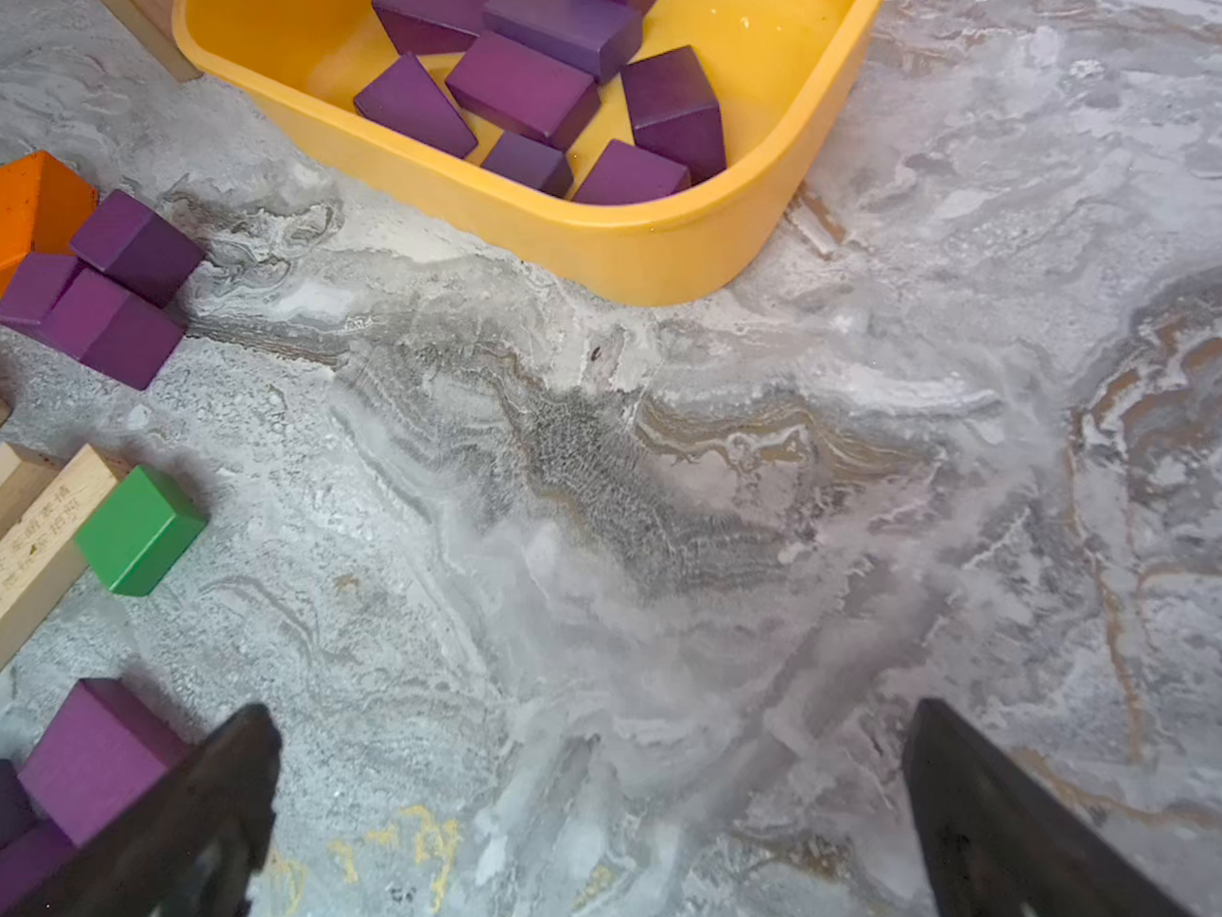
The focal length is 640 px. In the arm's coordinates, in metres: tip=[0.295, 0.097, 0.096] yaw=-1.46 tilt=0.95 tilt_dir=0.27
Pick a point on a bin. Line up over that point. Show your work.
Bin: at (654, 260)
Going straight down, the gripper lands at: (655, 732)
Offset right in the picture ≈ 0.010 m
Offset up in the picture ≈ 0.108 m
Picture right, in the arm's axes = (cos(yaw), sin(yaw)) = (cos(-1.46), sin(-1.46)) = (0.111, -0.994)
Picture up, in the arm's axes = (-sin(yaw), cos(yaw)) = (0.994, 0.111)
Move = offset right × picture right + offset up × picture up = 0.010 × (0.111, -0.994) + 0.108 × (0.994, 0.111) = (0.108, 0.002) m
New position = tip + move = (0.295, 0.097) + (0.108, 0.002) = (0.403, 0.099) m
Distance to move = √(0.108² + 0.002²) = 0.108 m
Lined up to begin with (within 0.02 m)? 0.108 ≥ 0.02, so no
